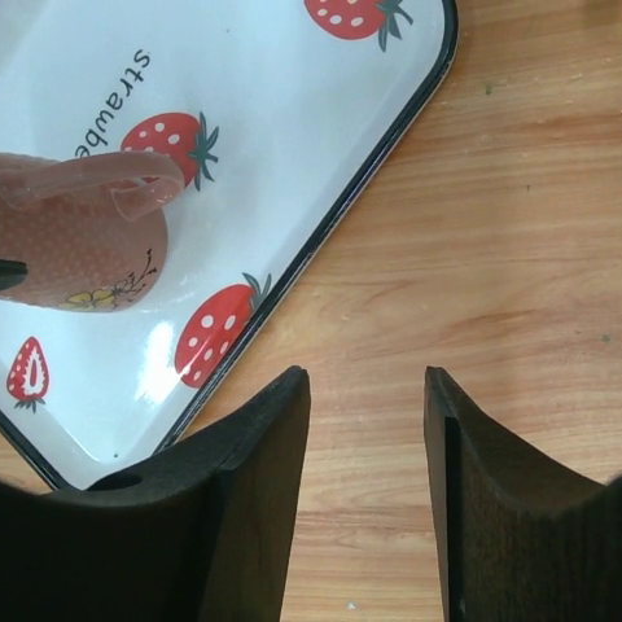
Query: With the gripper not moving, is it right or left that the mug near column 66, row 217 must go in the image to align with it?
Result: right
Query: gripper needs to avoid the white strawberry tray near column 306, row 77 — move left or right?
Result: right
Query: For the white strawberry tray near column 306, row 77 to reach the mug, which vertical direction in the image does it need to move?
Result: down
